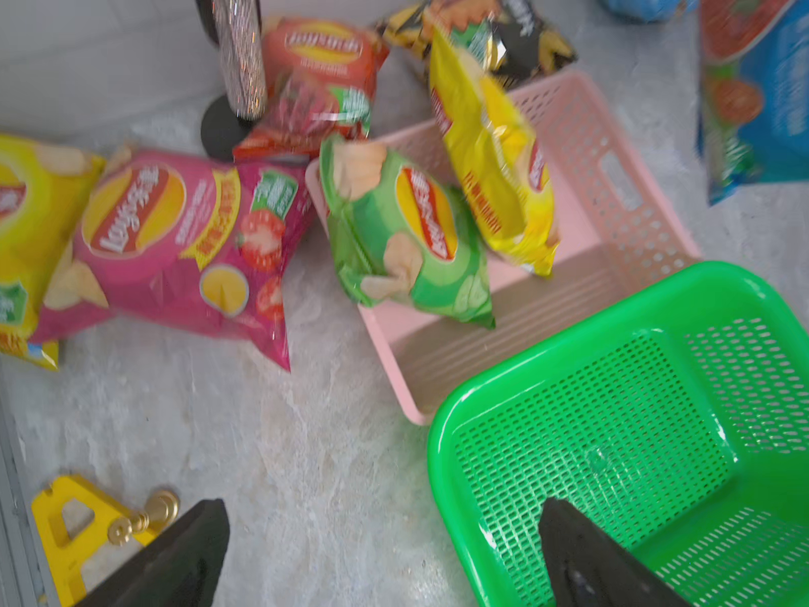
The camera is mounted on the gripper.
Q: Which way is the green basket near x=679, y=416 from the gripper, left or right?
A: In the photo, the green basket near x=679, y=416 is found to the right of the gripper.
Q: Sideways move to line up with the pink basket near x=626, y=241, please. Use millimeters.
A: The TCP must translate sideways to align with the pink basket near x=626, y=241, by 278 mm right.
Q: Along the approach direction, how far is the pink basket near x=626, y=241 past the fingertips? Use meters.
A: In the gripper's forward direction, the gap from the tips to the pink basket near x=626, y=241 measures 0.324 m.
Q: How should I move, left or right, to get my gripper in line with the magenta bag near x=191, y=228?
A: Aligning the TCP with the magenta bag near x=191, y=228 requires a shift to the left.
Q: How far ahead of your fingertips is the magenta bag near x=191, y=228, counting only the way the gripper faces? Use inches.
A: In the pointing direction, the distance still to close between the jaws and the magenta bag near x=191, y=228 is 8.4 in.
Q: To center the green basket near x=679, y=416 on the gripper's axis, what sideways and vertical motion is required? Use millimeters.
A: In the gripper's frame, pointing the fingers straight at the green basket near x=679, y=416 calls for a shift of 325 mm right and 176 mm down.
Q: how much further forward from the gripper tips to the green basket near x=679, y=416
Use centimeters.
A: Moving straight along its axis, the tool tip reaches the level of the green basket near x=679, y=416 after 22.5 cm.
